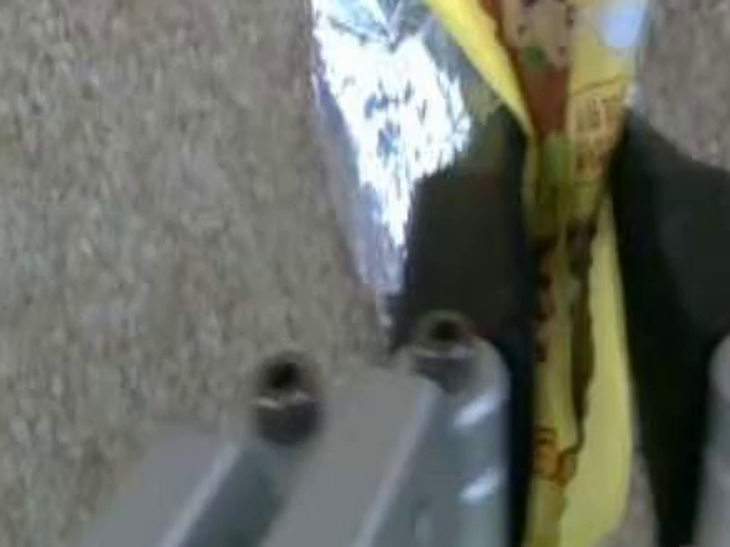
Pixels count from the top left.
1. how far the surface at <131, 129> from the surface at <55, 358>
3.5cm.
2. Q: distance between the surface at <266, 111> and the surface at <91, 437>?
5.6cm.
3. In this picture, how far from the camera is the surface at <91, 437>?
16.2cm.
4. Tell me the distance between the camera and the surface at <55, 358>.
16.3cm.
